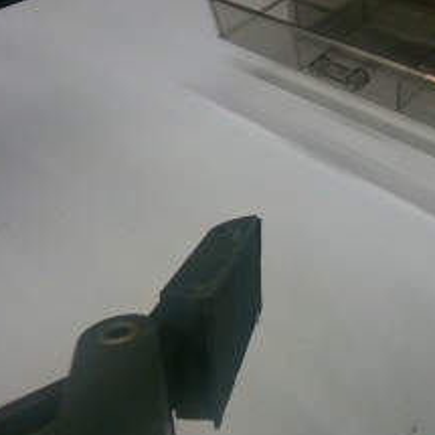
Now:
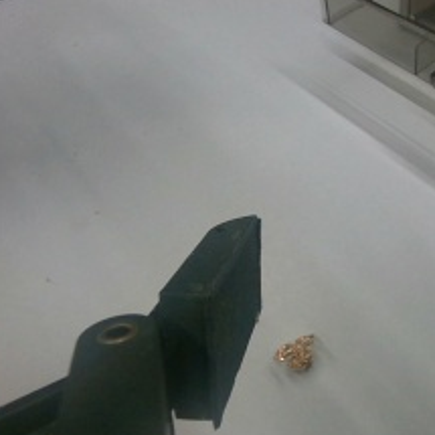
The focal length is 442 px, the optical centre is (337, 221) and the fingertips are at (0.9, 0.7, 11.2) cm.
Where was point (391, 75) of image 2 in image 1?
[287, 79]
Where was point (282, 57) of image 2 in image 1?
[185, 74]
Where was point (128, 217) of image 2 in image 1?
[38, 227]
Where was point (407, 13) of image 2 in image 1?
[294, 21]
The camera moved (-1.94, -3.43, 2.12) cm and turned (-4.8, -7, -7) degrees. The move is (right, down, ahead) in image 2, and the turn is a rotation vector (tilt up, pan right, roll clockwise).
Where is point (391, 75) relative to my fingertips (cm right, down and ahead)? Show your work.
In image 1: (287, 79)
Lens distortion: small
Without the rotation = (287, 79) rotated by (4.8, 7, 7) degrees = (361, 36)
Shift in y = 36 - 75 = -39 px
Pixels from centre = 36 - 221 = -185 px
Depth = (focal length * move down - pixels from centre * move ahead) / shift = (442 * (-3.43) - (-185) * 2.12) / (-39) = (-1516.06 - (-392.2)) / (-39) = -1123.86 / (-39) = 28.8 cm
Right of the camera = (x - centre x) * depth / focal length = (391 - 337) * 28.8 / 442 = 3.5 cm
Down from the camera = (y - centre y) * depth / focal length = (75 - 221) * 28.8 / 442 = -9.5 cm
Offset = (right, down, depth) - fingertips = (3.5, -9.5, 28.8) - (0.9, 0.7, 11.2) = (2.6, -10.2, 17.6) cm
Would closing now pinch that exact spot? no
